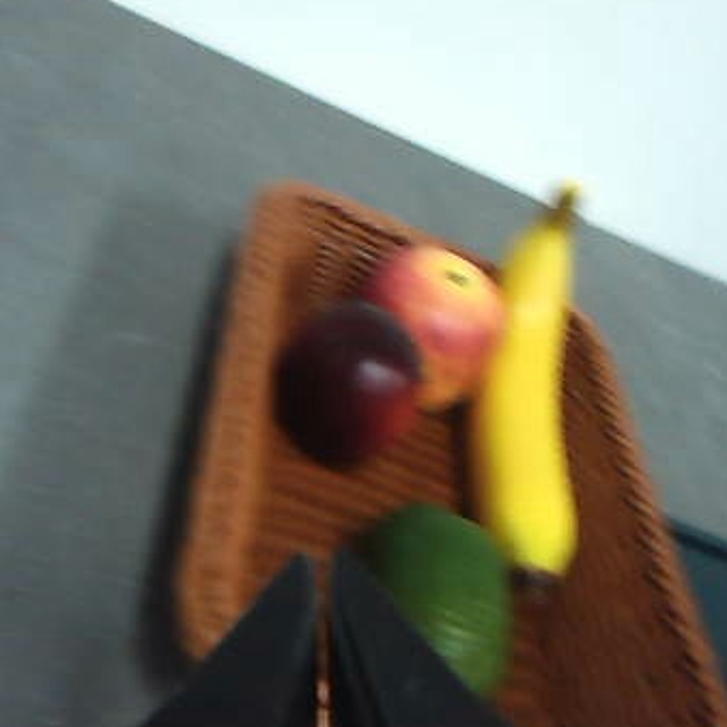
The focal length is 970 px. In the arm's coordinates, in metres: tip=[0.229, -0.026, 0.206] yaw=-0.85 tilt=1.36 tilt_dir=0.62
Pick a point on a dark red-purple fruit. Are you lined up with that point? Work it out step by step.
Dark red-purple fruit: at (345, 381)
Spot straight below the gripper: below the picture
Error right in the picture ≈ 0.062 m
Error up in the picture ≈ 0.226 m
Picture right, in the arm's axes = (cos(yaw), sin(yaw)) = (cos(-0.85), sin(-0.85)) = (0.660, -0.751)
Picture up, in the arm's axes = (-sin(yaw), cos(yaw)) = (0.751, 0.660)
Move = error right × picture right + error up × picture up = 0.062 × (0.660, -0.751) + 0.226 × (0.751, 0.660) = (0.211, 0.103) m
Goal = tip + move = (0.229, -0.026) + (0.211, 0.103) = (0.440, 0.077) m
Length of the move = √(0.211² + 0.103²) = 0.235 m
Lined up (within 0.02 m)? 0.235 ≥ 0.02, so no
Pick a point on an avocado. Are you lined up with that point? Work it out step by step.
Avocado: at (442, 590)
Spot straight below the gripper: below the picture
Error right in the picture ≈ 0.096 m
Error up in the picture ≈ 0.133 m
Picture right, in the arm's axes = (cos(yaw), sin(yaw)) = (cos(-0.85), sin(-0.85)) = (0.660, -0.751)
Picture up, in the arm's axes = (-sin(yaw), cos(yaw)) = (0.751, 0.660)
Move = error right × picture right + error up × picture up = 0.096 × (0.660, -0.751) + 0.133 × (0.751, 0.660) = (0.163, 0.016) m
Goal = tip + move = (0.229, -0.026) + (0.163, 0.016) = (0.392, -0.010) m
Length of the move = √(0.163² + 0.016²) = 0.164 m
Lined up (within 0.02 m)? 0.164 ≥ 0.02, so no
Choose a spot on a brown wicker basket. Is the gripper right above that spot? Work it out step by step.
Brown wicker basket: at (620, 678)
Spot straight below the gripper: below the picture
Error right in the picture ≈ 0.188 m
Error up in the picture ≈ 0.149 m
Picture right, in the arm's axes = (cos(yaw), sin(yaw)) = (cos(-0.85), sin(-0.85)) = (0.660, -0.751)
Picture up, in the arm's axes = (-sin(yaw), cos(yaw)) = (0.751, 0.660)
Move = error right × picture right + error up × picture up = 0.188 × (0.660, -0.751) + 0.149 × (0.751, 0.660) = (0.236, -0.043) m
Goal = tip + move = (0.229, -0.026) + (0.236, -0.043) = (0.465, -0.069) m
Length of the move = √(0.236² + (-0.043)²) = 0.240 m
Lined up (within 0.02 m)? 0.240 ≥ 0.02, so no
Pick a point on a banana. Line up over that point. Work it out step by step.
Banana: at (528, 394)
Spot straight below the gripper: below the picture
Error right in the picture ≈ 0.157 m
Error up in the picture ≈ 0.274 m
Picture right, in the arm's axes = (cos(yaw), sin(yaw)) = (cos(-0.85), sin(-0.85)) = (0.660, -0.751)
Picture up, in the arm's axes = (-sin(yaw), cos(yaw)) = (0.751, 0.660)
Move = error right × picture right + error up × picture up = 0.157 × (0.660, -0.751) + 0.274 × (0.751, 0.660) = (0.309, 0.063) m
Goal = tip + move = (0.229, -0.026) + (0.309, 0.063) = (0.538, 0.037) m
Length of the move = √(0.309² + 0.063²) = 0.315 m
Lined up to begin with (within 0.02 m)? 0.315 ≥ 0.02, so no
